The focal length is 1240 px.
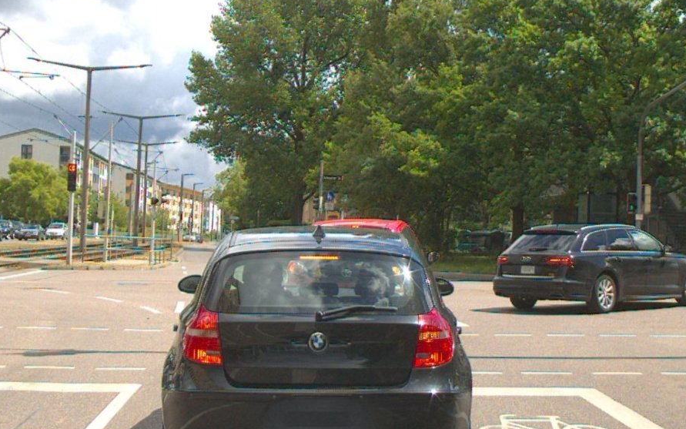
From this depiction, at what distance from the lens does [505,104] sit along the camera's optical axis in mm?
48298

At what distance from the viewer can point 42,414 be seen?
30.8ft

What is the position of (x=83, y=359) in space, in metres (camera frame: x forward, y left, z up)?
(12.86, 2.69, -1.43)

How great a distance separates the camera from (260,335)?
625 centimetres

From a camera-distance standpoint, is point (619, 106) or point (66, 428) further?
point (619, 106)

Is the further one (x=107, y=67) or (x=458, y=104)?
(x=107, y=67)

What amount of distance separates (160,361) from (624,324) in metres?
8.06

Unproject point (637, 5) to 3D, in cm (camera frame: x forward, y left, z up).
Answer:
(4173, -985, 667)

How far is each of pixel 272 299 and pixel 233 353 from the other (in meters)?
0.55

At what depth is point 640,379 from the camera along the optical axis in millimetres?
11786

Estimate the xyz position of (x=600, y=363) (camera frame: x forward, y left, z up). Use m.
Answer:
(13.08, -2.70, -1.49)

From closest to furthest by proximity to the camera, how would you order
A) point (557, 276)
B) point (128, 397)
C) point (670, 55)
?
point (128, 397), point (557, 276), point (670, 55)

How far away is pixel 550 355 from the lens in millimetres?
13965

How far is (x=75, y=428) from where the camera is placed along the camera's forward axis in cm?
887

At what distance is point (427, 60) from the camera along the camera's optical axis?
5696cm

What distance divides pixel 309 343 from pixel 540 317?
44.2 ft

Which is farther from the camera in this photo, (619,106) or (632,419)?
(619,106)

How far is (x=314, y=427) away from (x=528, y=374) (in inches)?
245

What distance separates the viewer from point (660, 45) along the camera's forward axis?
4050 centimetres

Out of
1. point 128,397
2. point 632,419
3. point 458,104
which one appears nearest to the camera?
point 632,419

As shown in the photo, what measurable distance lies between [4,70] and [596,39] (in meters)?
19.6

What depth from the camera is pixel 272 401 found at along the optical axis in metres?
6.11

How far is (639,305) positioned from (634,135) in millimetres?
19627
